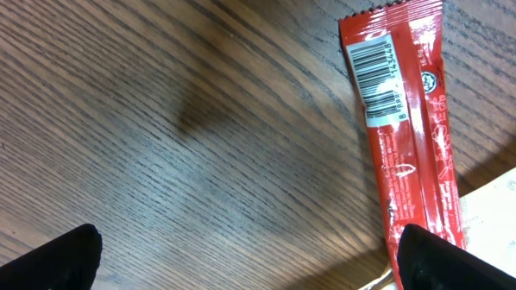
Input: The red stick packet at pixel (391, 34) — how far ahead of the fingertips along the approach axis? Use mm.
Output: About 39 millimetres
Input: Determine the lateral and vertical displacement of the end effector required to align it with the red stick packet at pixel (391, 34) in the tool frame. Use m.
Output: 0.054 metres right / 0.063 metres up
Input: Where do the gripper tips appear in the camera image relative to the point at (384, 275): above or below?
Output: Above
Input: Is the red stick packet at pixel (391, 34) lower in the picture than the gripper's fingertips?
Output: No
